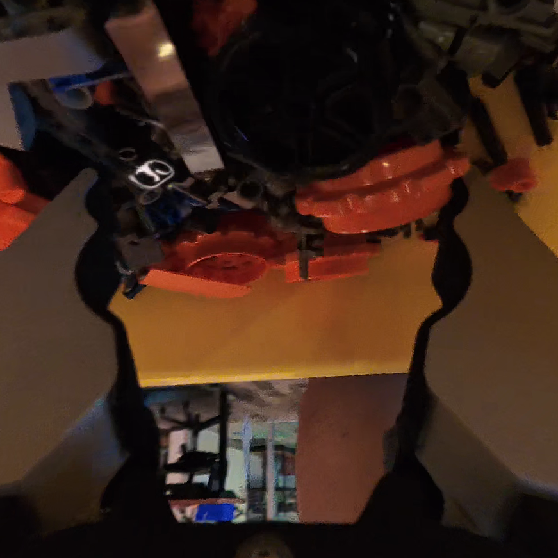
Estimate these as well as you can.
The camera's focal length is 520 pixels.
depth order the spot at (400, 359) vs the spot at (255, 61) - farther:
the spot at (400, 359)
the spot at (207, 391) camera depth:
177.2 inches
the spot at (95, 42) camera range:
3.1 inches
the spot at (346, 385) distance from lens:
12.7 inches
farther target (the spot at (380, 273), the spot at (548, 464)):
the spot at (380, 273)
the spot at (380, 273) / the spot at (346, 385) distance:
5.3 inches
